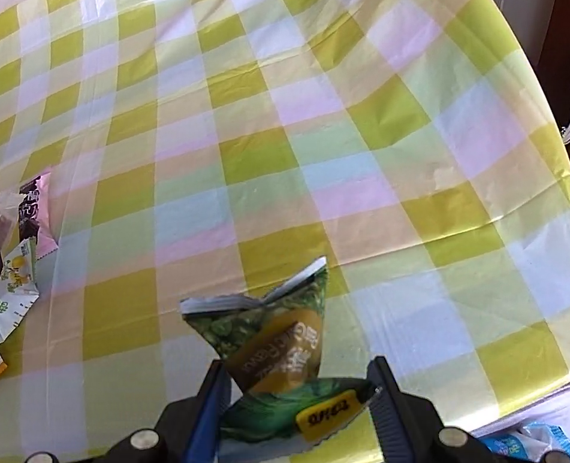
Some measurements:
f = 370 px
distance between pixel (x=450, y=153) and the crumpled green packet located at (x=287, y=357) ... 22.1 centimeters
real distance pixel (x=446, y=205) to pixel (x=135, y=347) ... 22.1 centimeters
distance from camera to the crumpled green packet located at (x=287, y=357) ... 9.0 centimeters
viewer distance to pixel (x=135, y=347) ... 19.8 centimeters
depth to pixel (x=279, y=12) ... 38.6 centimeters
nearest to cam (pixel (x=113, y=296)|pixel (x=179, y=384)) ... Pixel (x=179, y=384)
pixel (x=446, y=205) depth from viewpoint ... 23.7 centimeters
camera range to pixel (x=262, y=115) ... 32.0 centimeters
